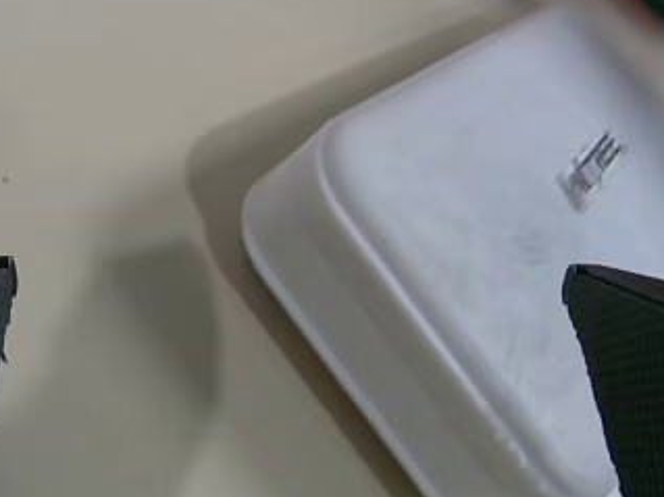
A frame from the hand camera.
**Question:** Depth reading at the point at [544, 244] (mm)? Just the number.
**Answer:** 168

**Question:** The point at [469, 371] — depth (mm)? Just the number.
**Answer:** 139

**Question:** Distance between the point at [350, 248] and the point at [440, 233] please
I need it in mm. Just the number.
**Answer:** 18

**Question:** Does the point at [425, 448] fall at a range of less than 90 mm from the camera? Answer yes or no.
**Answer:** no

